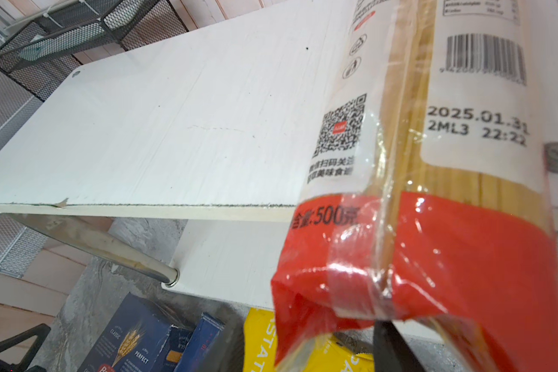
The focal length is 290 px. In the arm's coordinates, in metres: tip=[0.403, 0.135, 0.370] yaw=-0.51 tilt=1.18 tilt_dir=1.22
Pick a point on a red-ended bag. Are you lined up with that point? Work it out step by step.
Red-ended bag: at (427, 141)
Spot straight below the gripper: (314, 337)
Error right in the picture ~ 0.048 m
Error up in the picture ~ 0.039 m
Picture right, in the arm's axes = (cos(yaw), sin(yaw)) = (cos(-0.51), sin(-0.51)) = (0.873, -0.488)
Picture up, in the arm's axes = (-sin(yaw), cos(yaw)) = (0.488, 0.873)
Move = error right * picture right + error up * picture up = 0.048 * (0.873, -0.488) + 0.039 * (0.488, 0.873) = (0.061, 0.011) m
New position = tip + move = (0.403, 0.135) + (0.061, 0.011) = (0.464, 0.146) m
Length of the move = sqrt(0.061**2 + 0.011**2) = 0.062 m
Lined up (within 0.02 m)? 0.062 >= 0.02, so no
